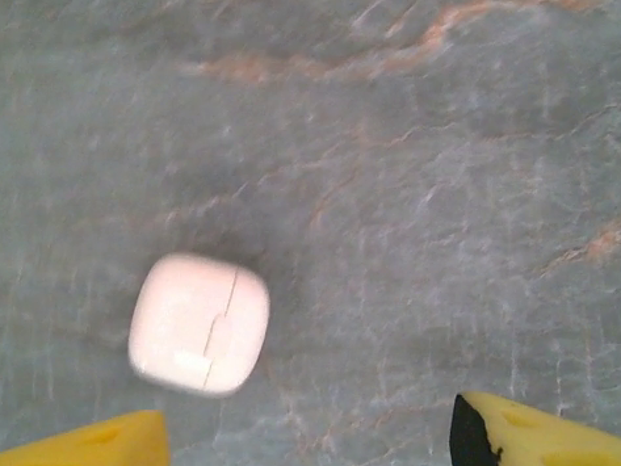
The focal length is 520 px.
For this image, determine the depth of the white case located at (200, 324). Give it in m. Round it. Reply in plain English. 0.17 metres from the camera.
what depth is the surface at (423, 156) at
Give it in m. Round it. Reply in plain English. Looks like 0.20 metres.
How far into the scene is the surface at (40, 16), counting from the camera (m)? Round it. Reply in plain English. I'd say 0.18 metres.
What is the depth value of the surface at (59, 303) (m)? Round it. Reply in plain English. That's 0.18 metres.
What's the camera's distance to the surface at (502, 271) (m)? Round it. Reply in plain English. Its depth is about 0.21 metres.
